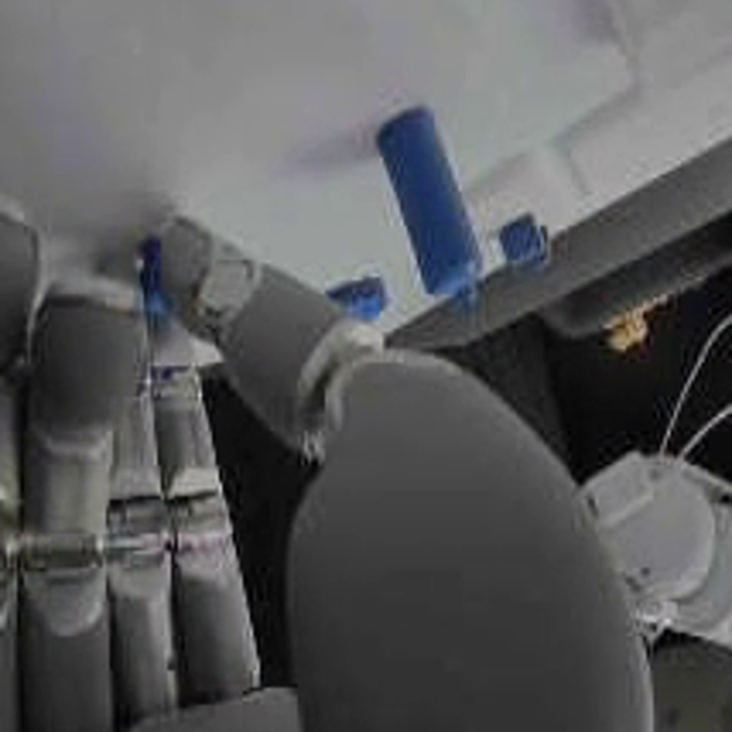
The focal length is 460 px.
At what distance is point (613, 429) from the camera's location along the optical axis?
2.720m

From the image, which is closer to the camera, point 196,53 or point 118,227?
point 196,53

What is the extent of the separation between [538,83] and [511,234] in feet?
0.352

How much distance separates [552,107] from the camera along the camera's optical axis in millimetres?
168

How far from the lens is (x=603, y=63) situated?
0.149 metres

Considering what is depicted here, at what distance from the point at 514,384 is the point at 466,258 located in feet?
6.958

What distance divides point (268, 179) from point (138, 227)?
0.042 metres

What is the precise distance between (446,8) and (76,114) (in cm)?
8.9

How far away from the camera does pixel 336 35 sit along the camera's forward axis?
0.323 ft

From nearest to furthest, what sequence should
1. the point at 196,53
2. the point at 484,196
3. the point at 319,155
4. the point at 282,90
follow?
1. the point at 196,53
2. the point at 282,90
3. the point at 319,155
4. the point at 484,196

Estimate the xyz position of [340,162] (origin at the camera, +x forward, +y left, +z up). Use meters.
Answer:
(0.149, 0.007, 0.054)

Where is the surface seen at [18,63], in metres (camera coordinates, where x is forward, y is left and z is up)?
(0.057, 0.055, 0.044)

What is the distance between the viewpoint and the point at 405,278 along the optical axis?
30.2cm

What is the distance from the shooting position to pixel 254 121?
10.9 cm

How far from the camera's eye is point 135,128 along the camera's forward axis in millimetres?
88

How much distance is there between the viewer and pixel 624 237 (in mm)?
469

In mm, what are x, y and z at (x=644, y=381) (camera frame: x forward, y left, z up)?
(2626, -1719, -38)

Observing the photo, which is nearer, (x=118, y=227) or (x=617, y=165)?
(x=118, y=227)

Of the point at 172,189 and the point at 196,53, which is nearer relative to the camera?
the point at 196,53

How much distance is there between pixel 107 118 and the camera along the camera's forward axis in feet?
0.266

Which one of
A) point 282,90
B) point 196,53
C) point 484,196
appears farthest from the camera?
point 484,196

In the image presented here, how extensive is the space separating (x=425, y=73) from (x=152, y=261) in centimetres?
8.9

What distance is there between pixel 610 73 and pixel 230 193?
14.6cm
